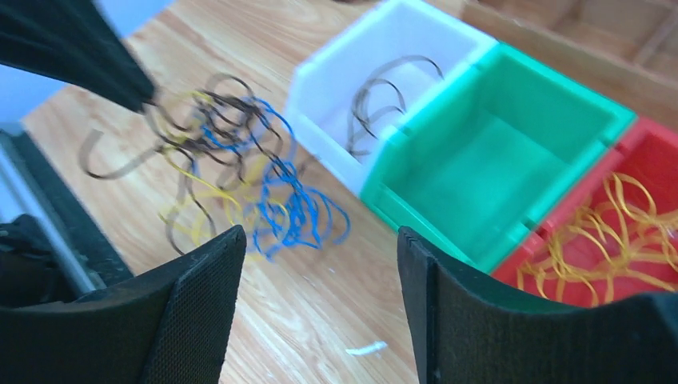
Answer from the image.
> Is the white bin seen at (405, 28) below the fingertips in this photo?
no
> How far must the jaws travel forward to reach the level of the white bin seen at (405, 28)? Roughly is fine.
about 29 centimeters
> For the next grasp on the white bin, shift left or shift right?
right
